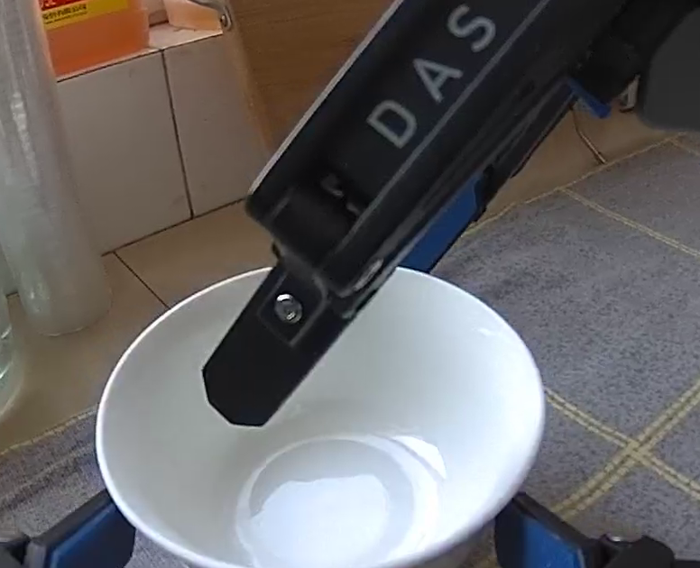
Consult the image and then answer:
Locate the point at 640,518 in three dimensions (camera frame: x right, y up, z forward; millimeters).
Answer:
(98, -76, 199)

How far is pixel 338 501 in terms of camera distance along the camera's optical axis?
0.552 feet

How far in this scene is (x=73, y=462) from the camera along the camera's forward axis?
0.764ft

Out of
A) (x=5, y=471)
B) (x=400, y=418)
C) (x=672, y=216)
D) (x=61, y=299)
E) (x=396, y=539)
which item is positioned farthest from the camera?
(x=672, y=216)

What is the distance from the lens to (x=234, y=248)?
1.225ft

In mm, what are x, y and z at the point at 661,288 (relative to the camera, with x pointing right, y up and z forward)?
(156, 0, 311)

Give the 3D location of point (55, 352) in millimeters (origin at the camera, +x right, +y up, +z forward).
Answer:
(-141, -32, 300)

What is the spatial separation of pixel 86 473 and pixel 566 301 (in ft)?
0.735

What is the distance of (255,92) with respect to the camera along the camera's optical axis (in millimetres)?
309

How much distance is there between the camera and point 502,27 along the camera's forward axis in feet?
0.242

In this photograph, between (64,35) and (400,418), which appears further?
(64,35)

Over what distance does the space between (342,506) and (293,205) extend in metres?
0.107

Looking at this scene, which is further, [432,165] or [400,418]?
[400,418]

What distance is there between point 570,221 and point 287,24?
0.190m

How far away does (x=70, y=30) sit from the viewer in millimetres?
321

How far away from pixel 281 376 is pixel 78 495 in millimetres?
143

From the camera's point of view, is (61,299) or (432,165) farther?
(61,299)

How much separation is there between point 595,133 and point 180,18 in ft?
1.050

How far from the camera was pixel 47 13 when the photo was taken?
1.010 ft

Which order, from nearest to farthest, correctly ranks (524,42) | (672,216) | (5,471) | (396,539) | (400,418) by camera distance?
1. (524,42)
2. (396,539)
3. (400,418)
4. (5,471)
5. (672,216)

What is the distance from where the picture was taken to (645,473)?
8.48 inches

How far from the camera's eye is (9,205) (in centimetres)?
27.6

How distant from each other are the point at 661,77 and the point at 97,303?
11.19 inches
